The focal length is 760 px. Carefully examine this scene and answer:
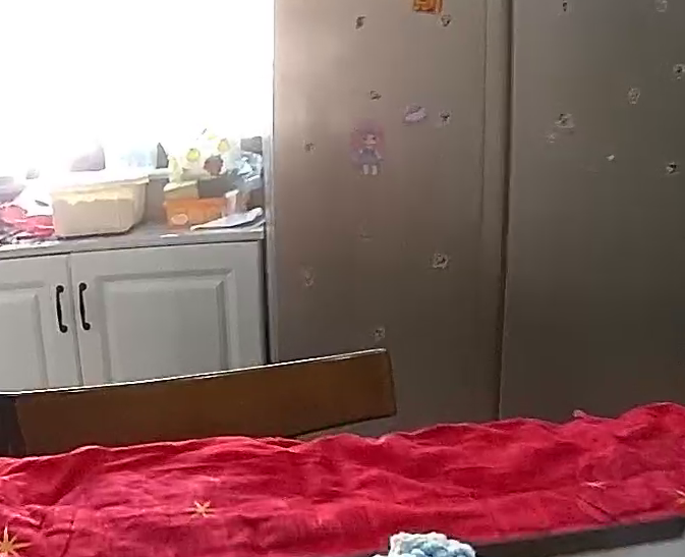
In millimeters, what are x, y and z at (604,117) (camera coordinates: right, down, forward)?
(507, -333, 1421)

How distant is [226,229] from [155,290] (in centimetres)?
21.7

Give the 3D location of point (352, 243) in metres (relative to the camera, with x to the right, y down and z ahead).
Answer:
(0.018, -0.065, 1.408)

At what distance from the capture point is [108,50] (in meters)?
2.06

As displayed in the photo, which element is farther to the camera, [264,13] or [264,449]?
[264,13]

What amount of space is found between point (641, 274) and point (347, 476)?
1134 millimetres

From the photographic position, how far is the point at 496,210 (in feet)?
4.68

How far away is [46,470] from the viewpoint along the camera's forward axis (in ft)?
1.72

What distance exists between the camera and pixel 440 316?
1446mm

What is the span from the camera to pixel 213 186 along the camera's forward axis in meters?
1.88

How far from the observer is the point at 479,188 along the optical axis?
1.42 metres

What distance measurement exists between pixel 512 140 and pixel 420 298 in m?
0.35

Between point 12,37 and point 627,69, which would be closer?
point 627,69

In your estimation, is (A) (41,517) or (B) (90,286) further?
(B) (90,286)

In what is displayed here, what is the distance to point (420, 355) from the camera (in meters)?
1.45

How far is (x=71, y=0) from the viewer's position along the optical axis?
2.03 metres

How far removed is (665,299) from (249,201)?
1007 mm
